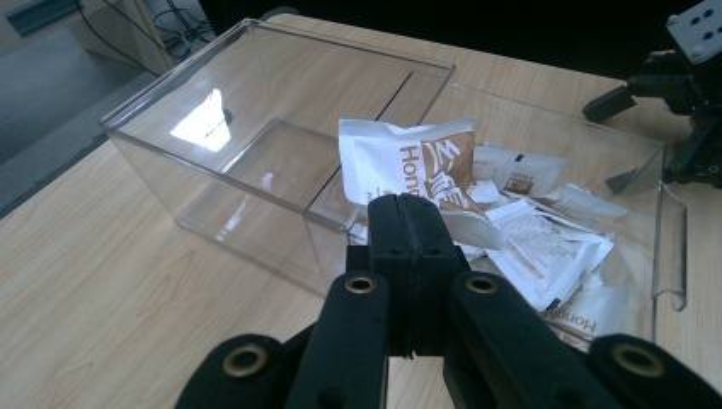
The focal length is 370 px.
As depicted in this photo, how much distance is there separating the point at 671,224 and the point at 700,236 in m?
0.148

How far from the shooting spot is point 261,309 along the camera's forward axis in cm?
26.9

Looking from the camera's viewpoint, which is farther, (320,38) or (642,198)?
(320,38)

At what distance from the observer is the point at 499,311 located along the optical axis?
64 millimetres

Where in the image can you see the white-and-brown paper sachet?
[407,161]

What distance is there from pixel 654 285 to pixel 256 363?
185mm

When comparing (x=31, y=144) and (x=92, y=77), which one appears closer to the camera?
(x=31, y=144)

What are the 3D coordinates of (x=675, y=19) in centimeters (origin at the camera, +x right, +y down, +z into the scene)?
(22.7, -13.3, 26.4)

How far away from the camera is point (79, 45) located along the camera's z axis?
172.8cm

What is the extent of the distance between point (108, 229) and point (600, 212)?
0.385m

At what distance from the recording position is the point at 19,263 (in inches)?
11.94

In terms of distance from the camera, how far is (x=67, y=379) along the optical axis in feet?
0.805

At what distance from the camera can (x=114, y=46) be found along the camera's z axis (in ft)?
4.933

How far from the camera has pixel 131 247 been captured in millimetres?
307

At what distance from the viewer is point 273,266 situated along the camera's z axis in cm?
28.7

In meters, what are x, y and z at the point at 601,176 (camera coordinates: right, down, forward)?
(0.168, -0.019, 0.253)

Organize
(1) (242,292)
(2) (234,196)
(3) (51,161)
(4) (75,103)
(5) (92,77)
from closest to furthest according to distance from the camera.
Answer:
(2) (234,196)
(1) (242,292)
(3) (51,161)
(4) (75,103)
(5) (92,77)

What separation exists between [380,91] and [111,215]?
0.865 ft
